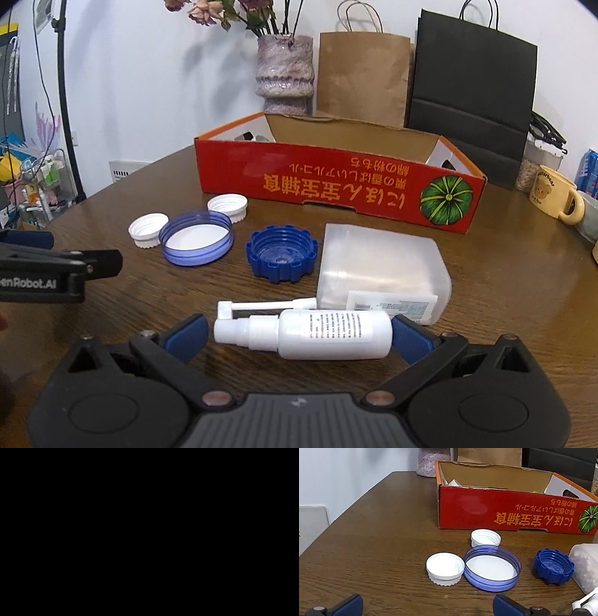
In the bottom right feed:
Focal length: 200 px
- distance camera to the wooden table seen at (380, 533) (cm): 31
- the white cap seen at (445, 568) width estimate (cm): 4
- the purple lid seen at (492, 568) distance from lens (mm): 232
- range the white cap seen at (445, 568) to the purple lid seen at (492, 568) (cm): 6
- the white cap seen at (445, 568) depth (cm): 21
